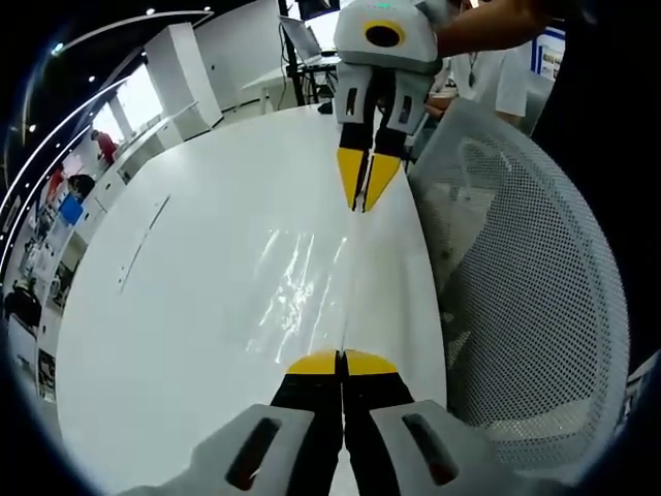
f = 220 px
What's the camera depth reading for the white table near (207, 299)?

25.8 cm

between the surface at (250, 360) and the surface at (442, 189) which is further from camera

The surface at (442, 189)

Depth to the surface at (168, 190), please.

47.3 cm

Camera-to-surface at (261, 277) range?

26.9 cm

So how far is the white table near (207, 299) from the surface at (181, 107)?

464.8 cm

Relative to the camera, is the surface at (266, 162) farther off than the surface at (181, 107)?

No

Compute the depth of the surface at (329, 310) in camera coordinates.

23.2 cm

The surface at (329, 310) is how far from the surface at (442, 189)?

21.9 cm

